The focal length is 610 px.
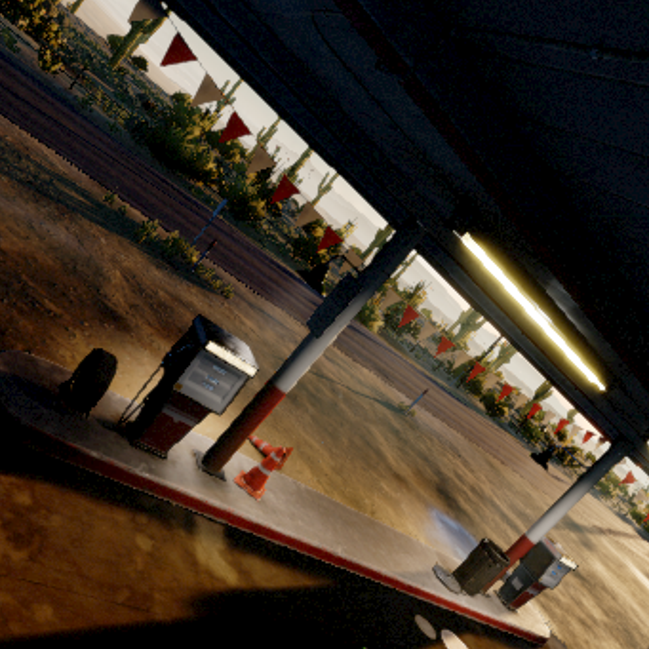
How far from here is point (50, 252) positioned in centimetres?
1043

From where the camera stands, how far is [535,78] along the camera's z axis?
7.21 feet

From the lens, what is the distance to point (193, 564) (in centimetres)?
604

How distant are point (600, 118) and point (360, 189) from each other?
719 cm

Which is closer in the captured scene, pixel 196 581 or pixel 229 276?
pixel 196 581

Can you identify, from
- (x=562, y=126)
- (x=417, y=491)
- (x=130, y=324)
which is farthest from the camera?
(x=417, y=491)

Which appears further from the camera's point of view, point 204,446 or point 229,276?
point 229,276

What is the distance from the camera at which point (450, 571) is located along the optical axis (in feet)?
34.3

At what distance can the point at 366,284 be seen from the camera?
7.09 m

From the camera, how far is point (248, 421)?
7.38m

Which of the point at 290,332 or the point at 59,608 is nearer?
the point at 59,608

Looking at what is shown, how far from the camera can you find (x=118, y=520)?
588 centimetres

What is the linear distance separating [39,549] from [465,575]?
7.54 m

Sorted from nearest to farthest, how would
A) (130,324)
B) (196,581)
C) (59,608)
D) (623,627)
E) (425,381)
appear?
(59,608) → (196,581) → (130,324) → (623,627) → (425,381)

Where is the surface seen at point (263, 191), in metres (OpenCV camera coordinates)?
(-4.17, -9.34, 46.75)

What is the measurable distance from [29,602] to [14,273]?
559cm

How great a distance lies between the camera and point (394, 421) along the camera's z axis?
17.6 metres

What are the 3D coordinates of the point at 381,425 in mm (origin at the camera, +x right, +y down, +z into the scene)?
(1590, 2790, 16163)

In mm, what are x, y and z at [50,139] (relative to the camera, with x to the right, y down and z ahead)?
(-6488, -4284, 16130)

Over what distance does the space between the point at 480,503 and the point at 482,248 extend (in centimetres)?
1325

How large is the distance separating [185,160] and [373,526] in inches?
812

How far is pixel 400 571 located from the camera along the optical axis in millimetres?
8915

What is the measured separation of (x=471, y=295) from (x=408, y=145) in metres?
5.98
